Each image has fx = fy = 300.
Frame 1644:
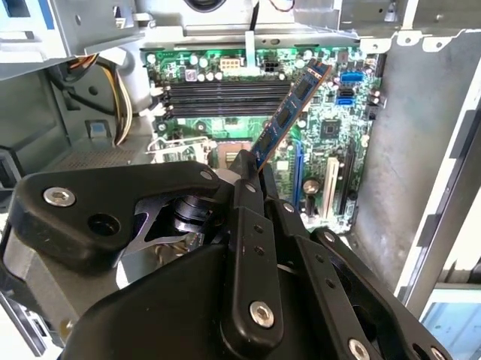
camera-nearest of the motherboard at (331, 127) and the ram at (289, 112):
The ram
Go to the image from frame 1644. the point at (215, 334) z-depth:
0.062 m
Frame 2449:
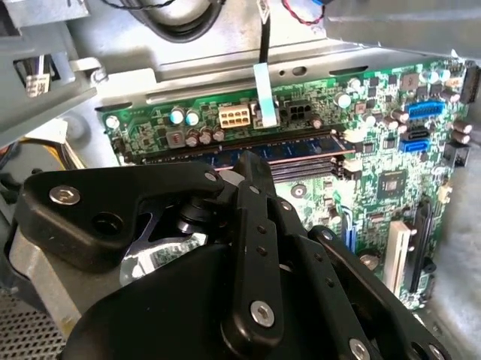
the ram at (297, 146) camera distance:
0.184 m
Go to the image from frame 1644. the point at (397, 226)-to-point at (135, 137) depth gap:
0.046 m
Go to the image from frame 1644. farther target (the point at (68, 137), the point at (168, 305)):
The point at (68, 137)
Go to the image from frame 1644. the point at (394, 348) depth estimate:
0.078 m
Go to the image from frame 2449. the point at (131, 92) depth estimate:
0.190 m
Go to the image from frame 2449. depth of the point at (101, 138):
0.209 m
